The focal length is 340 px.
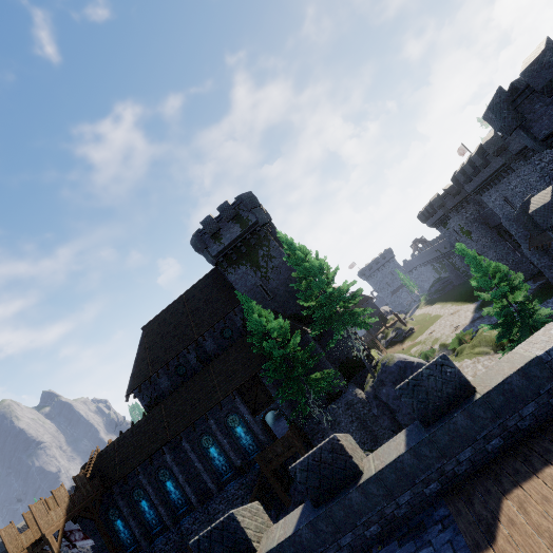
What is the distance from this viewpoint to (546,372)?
22.2 ft

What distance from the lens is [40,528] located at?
2421cm

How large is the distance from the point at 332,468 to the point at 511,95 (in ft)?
66.3

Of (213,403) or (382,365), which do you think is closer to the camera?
(382,365)

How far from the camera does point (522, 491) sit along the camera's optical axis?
18.8ft

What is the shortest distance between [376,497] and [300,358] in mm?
17751

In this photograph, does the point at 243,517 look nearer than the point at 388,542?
No

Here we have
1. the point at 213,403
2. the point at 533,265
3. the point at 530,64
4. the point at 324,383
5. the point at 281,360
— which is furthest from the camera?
the point at 533,265

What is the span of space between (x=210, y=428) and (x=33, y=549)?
13845 millimetres

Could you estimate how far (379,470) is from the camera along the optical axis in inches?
284

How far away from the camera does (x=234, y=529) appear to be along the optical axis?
7.97 m

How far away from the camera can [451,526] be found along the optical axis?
6184 mm

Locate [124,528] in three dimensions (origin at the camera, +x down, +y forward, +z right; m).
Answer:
(22.15, 30.78, -13.49)

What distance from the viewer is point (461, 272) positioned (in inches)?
2980

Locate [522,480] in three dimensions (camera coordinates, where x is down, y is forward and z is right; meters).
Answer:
(3.44, 5.90, 4.16)

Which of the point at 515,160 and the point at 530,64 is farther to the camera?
the point at 515,160

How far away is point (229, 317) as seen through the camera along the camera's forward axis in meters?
33.3

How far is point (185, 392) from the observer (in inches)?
1246

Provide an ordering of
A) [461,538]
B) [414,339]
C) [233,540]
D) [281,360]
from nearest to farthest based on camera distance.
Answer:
[461,538] < [233,540] < [281,360] < [414,339]

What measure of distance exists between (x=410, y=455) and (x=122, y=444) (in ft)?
107

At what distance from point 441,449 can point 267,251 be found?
2703 centimetres

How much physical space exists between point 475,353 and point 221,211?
27.5 meters

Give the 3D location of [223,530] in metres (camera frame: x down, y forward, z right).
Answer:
(5.80, 8.01, -1.23)
